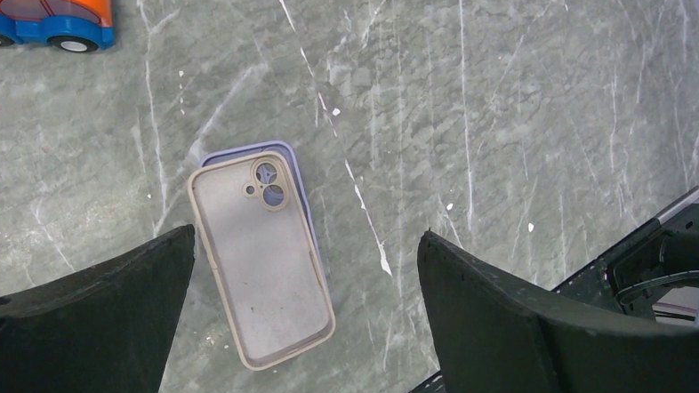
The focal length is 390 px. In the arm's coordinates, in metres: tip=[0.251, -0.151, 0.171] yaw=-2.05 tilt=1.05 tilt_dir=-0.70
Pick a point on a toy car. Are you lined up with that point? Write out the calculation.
Toy car: at (6, 11)
Going straight down, the gripper lands at: (241, 237)
Gap right in the image ≈ -0.151 m
Gap up in the image ≈ 0.134 m
Image right, in the arm's axes = (cos(yaw), sin(yaw)) = (cos(-2.05), sin(-2.05)) = (-0.461, -0.887)
Image up, in the arm's axes = (-sin(yaw), cos(yaw)) = (0.887, -0.461)
Move = gap right × image right + gap up × image up = -0.151 × (-0.461, -0.887) + 0.134 × (0.887, -0.461) = (0.188, 0.072) m
Target = tip + move = (0.251, -0.151) + (0.188, 0.072) = (0.439, -0.079) m
Distance to move = √(0.188² + 0.072²) = 0.201 m
Lined up (within 0.02 m)? 0.201 ≥ 0.02, so no
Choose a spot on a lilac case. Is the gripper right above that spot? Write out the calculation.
Lilac case: at (278, 147)
Going straight down, the gripper lands at: (241, 237)
Gap right in the image ≈ 0.027 m
Gap up in the image ≈ 0.072 m
Image right, in the arm's axes = (cos(yaw), sin(yaw)) = (cos(-2.05), sin(-2.05)) = (-0.461, -0.887)
Image up, in the arm's axes = (-sin(yaw), cos(yaw)) = (0.887, -0.461)
Move = gap right × image right + gap up × image up = 0.027 × (-0.461, -0.887) + 0.072 × (0.887, -0.461) = (0.051, -0.057) m
Target = tip + move = (0.251, -0.151) + (0.051, -0.057) = (0.302, -0.208) m
Distance to move = √(0.051² + (-0.057)²) = 0.076 m
Lined up (within 0.02 m)? 0.076 ≥ 0.02, so no
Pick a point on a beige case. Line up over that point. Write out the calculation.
Beige case: at (254, 234)
Going straight down, the gripper lands at: (241, 237)
Gap right in the image ≈ 0.010 m
Gap up in the image ≈ 0.003 m
Image right, in the arm's axes = (cos(yaw), sin(yaw)) = (cos(-2.05), sin(-2.05)) = (-0.461, -0.887)
Image up, in the arm's axes = (-sin(yaw), cos(yaw)) = (0.887, -0.461)
Move = gap right × image right + gap up × image up = 0.010 × (-0.461, -0.887) + 0.003 × (0.887, -0.461) = (-0.002, -0.010) m
Target = tip + move = (0.251, -0.151) + (-0.002, -0.010) = (0.249, -0.161) m
Distance to move = √((-0.002)² + (-0.010)²) = 0.010 m
Lined up before moving (within 0.02 m)? 0.010 < 0.02, so yes
